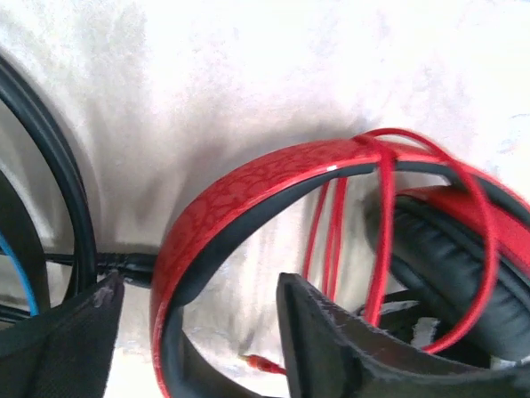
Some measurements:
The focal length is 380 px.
Suppose the right side of the image were blacked out. Would the red headphones at (451, 226) be hidden? Yes
If you swept your gaze across the photo from one side edge to the other, which edge, right or left, should you start from to reach the red ear cup at (437, 251) as late as possible? Left
